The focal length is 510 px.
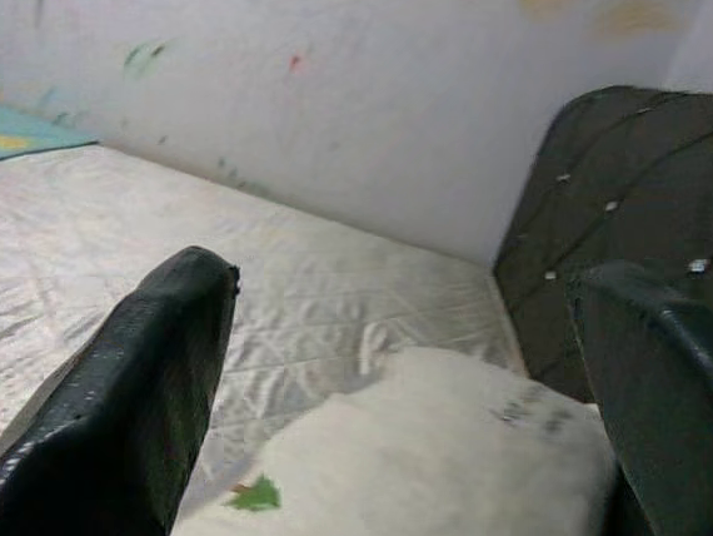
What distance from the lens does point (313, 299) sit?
99.9 cm

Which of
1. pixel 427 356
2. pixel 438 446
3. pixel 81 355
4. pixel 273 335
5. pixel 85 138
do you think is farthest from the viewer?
pixel 85 138

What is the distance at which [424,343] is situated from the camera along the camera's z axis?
3.171ft

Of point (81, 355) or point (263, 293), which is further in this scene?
point (263, 293)

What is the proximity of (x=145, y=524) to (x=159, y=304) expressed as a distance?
2.9cm

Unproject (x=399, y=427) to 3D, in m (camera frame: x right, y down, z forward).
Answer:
(0.042, 0.150, 0.487)

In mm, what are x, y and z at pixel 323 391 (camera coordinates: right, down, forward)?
(-47, 181, 766)

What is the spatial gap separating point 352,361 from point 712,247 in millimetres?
528

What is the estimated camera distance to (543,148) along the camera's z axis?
4.197ft

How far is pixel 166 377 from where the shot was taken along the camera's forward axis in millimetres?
69

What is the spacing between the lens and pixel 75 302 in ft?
2.575

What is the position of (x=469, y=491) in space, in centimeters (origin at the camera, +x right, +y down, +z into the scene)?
(9.5, 18.5, 43.0)

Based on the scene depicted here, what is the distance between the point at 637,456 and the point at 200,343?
71mm

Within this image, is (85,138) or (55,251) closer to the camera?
(55,251)

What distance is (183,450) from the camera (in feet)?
0.258

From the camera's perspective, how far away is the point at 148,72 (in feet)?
4.622

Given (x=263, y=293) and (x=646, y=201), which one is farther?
(x=263, y=293)

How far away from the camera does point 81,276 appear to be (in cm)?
85.4

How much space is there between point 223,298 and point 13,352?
708 millimetres

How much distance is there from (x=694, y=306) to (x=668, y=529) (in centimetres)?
3.2

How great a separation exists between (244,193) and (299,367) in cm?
77.0

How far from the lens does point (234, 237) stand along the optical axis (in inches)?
45.73

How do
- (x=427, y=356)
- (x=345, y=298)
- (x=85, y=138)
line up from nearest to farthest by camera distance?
(x=427, y=356) < (x=345, y=298) < (x=85, y=138)
